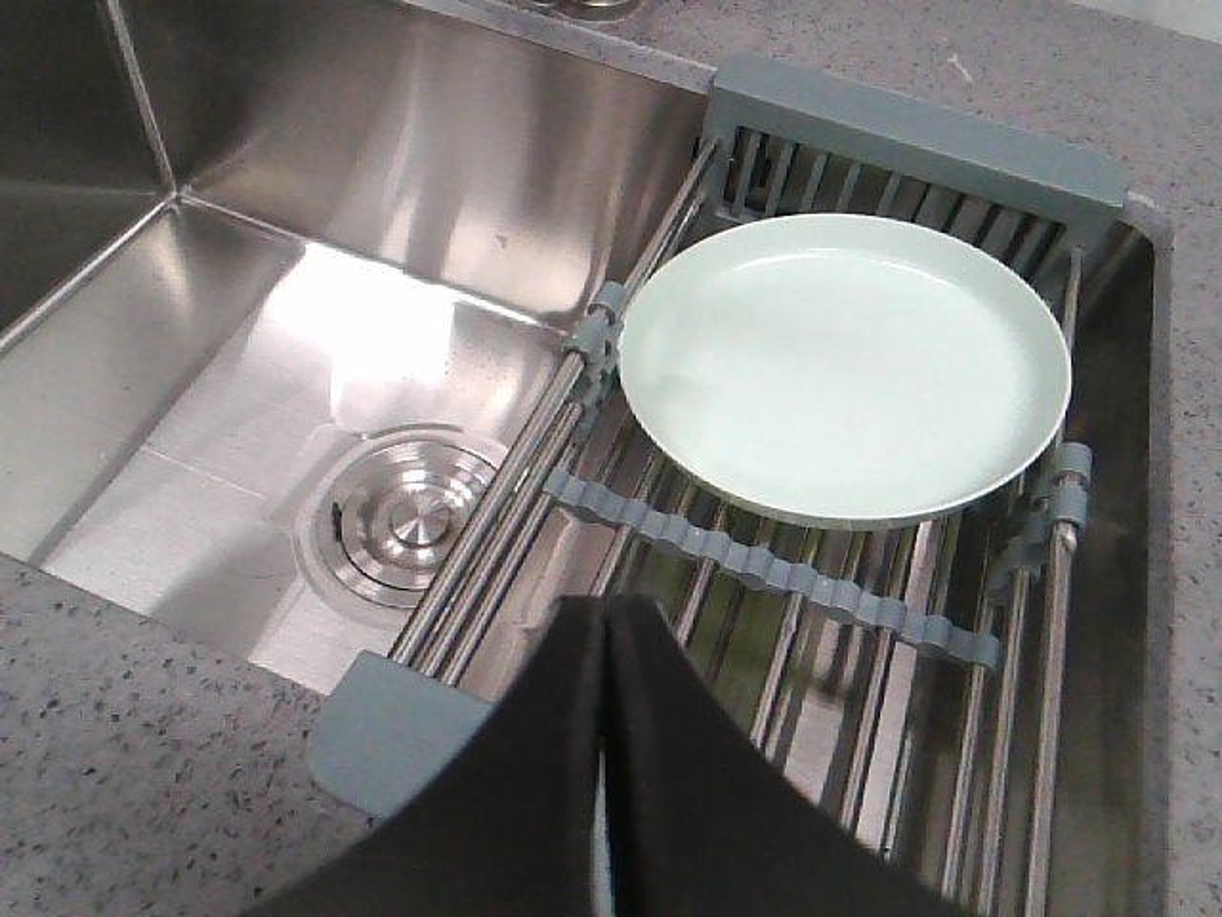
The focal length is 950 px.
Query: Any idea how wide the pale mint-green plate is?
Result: 18 centimeters
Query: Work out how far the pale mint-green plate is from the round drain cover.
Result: 26 centimeters
